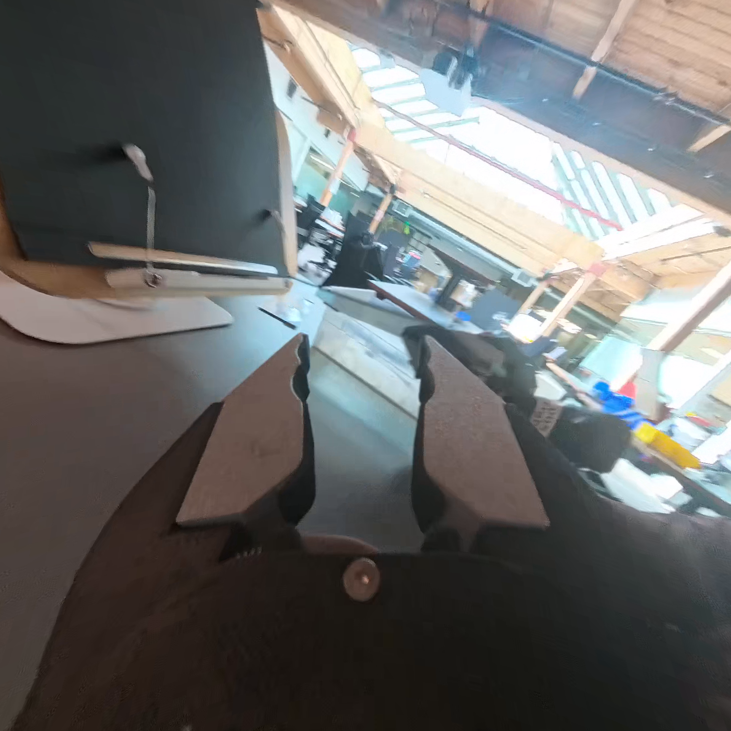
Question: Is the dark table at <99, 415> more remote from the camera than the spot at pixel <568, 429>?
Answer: no

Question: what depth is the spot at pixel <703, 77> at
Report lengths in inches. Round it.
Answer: about 104 in

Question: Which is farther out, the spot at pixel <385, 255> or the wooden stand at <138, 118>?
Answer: the spot at pixel <385, 255>

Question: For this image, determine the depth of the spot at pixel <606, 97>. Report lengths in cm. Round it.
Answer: about 312 cm

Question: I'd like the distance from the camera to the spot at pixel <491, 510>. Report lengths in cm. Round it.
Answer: about 6 cm

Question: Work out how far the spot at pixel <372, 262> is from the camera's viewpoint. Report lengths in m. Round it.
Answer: about 2.31 m

